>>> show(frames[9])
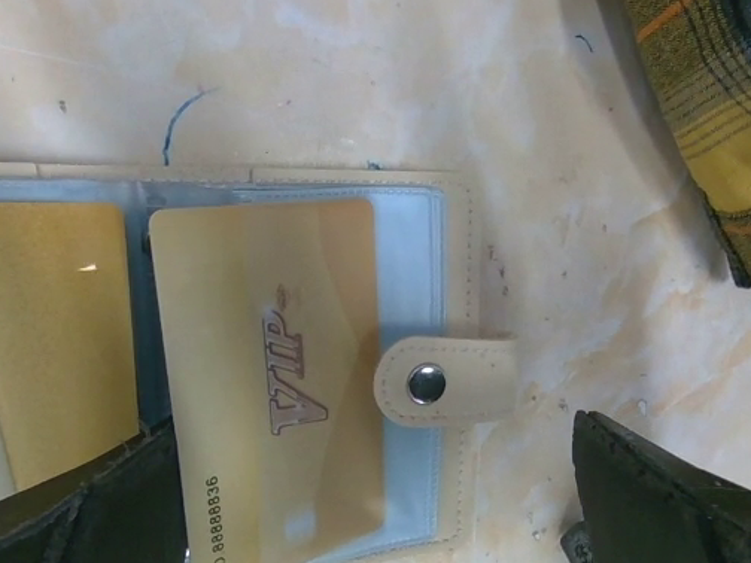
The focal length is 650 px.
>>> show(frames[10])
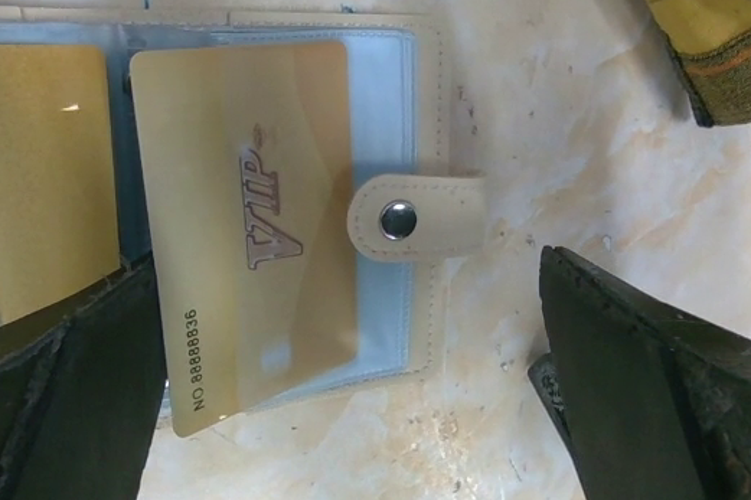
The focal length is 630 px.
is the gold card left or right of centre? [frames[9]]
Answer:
left
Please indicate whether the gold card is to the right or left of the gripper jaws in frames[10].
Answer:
left
